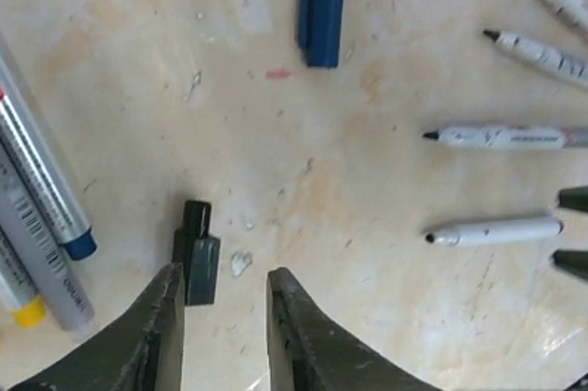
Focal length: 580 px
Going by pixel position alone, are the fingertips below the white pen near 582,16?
Yes.
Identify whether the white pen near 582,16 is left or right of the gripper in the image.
Right.
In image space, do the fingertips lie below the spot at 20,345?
No.
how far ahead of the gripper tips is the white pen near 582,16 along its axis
14.4 centimeters.
